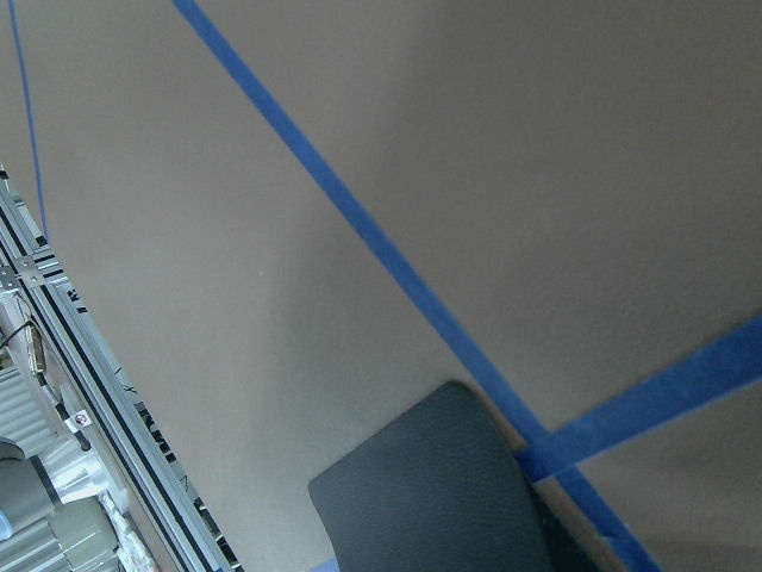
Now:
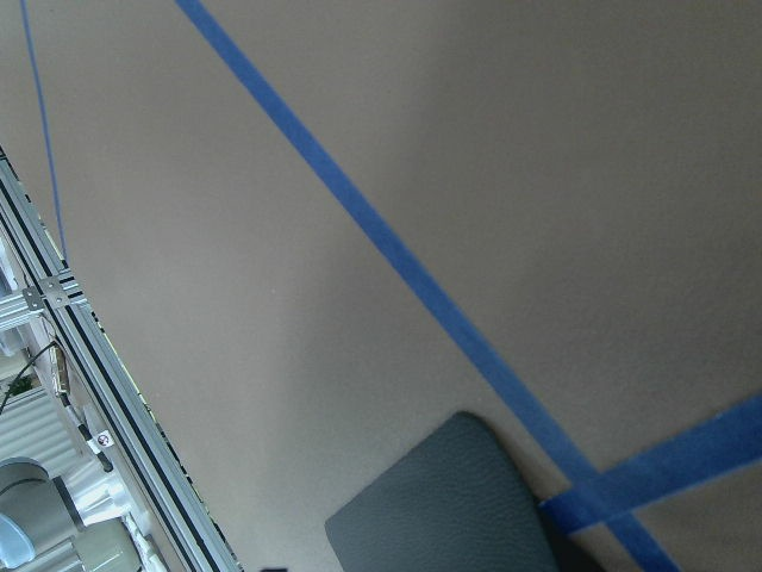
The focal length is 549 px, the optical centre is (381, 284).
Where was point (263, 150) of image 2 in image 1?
[254, 142]
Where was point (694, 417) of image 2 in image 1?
[625, 383]
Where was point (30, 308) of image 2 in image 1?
[5, 287]
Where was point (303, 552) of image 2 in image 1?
[284, 518]
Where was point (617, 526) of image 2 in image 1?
[564, 478]
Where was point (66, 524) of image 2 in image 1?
[42, 503]
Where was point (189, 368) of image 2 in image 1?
[175, 346]
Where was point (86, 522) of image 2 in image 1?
[64, 500]
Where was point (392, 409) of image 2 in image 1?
[371, 381]
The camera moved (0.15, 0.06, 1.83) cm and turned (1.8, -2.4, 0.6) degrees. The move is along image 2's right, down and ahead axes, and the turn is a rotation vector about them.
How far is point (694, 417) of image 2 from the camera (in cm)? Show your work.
In image 1: (625, 383)
Lens distortion: small
Corrected for the turn = (625, 383) rotated by (-1.8, 2.4, -0.6) degrees = (656, 400)
Disparity in x = 656 − 694 = -38 px
Pixels from centre = 656 − 381 = 275 px
Depth = (focal length × move right − pixels from centre × move ahead) ÷ disparity = (549 × 0.15 − 275 × 1.83) ÷ (-38) = (82.35 − 503.25) ÷ (-38) = -420.9 ÷ (-38) = 11.1 cm
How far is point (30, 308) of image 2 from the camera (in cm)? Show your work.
In image 1: (5, 287)
Lens distortion: small
Corrected for the turn = (5, 287) rotated by (-1.8, 2.4, -0.6) degrees = (38, 308)
Disparity in x = 38 − 30 = 8 px, too small to triangulate
Estimated depth ≈ 113.8 cm
